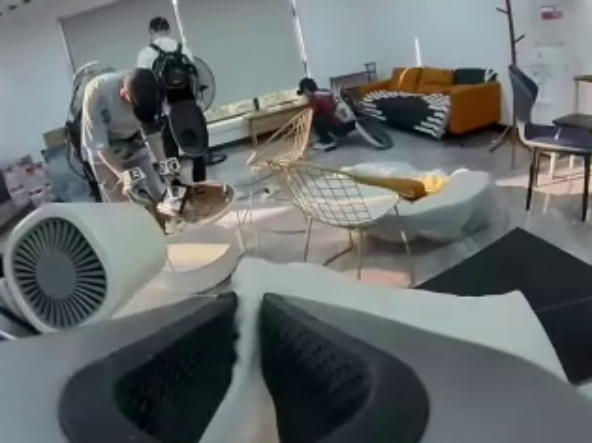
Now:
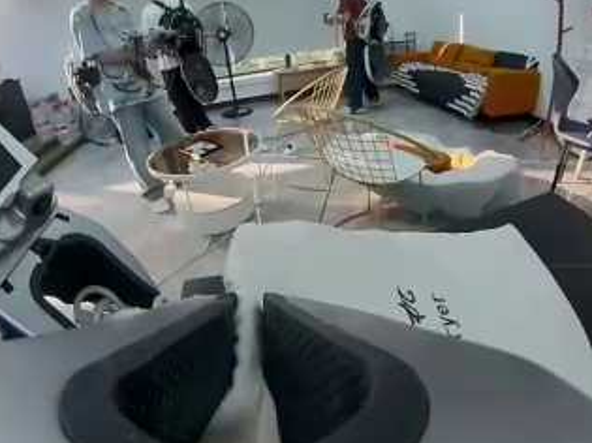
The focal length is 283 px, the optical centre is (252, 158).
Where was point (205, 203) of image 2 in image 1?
[189, 259]
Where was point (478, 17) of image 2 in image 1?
[431, 40]
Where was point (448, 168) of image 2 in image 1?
[423, 194]
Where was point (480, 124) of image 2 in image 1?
[449, 142]
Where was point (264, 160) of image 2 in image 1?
[242, 207]
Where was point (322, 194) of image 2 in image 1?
[303, 235]
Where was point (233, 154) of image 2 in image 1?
[211, 206]
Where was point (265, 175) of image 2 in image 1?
[246, 223]
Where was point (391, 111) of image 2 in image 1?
[361, 143]
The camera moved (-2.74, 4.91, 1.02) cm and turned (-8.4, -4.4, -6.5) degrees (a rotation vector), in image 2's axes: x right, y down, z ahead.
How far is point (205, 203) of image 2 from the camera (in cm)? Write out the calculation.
Same point in image 1: (189, 259)
Lens distortion: small
Without the rotation = (189, 259) rotated by (8.4, 4.4, 6.5) degrees = (205, 207)
Disparity in y = 207 - 203 = 4 px, too small to triangulate
Depth by eye ≈ 144.9 cm
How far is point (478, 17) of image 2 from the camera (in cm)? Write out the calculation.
Same point in image 1: (431, 40)
Lens distortion: too large to triangulate
Depth by eye ≈ 253.6 cm
